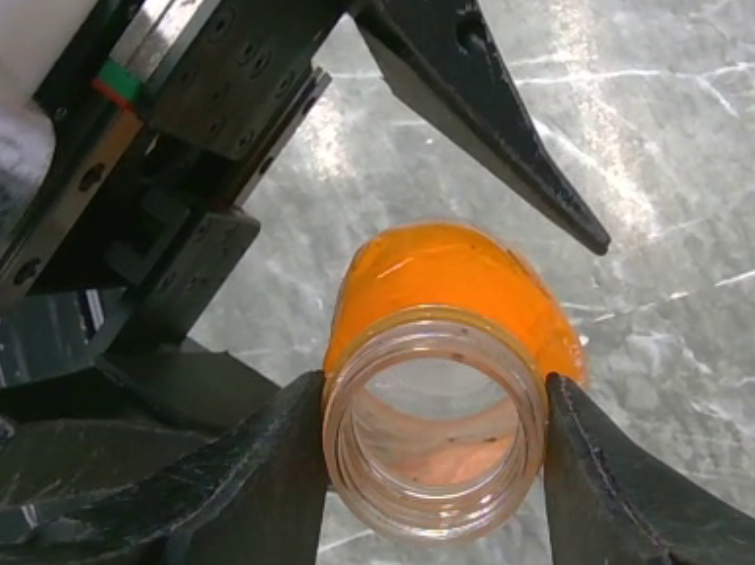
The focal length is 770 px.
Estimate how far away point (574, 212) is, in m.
0.20
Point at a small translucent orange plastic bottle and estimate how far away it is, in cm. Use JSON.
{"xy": [450, 333], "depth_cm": 13.4}
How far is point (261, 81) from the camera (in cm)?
15.5
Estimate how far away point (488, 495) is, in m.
0.14
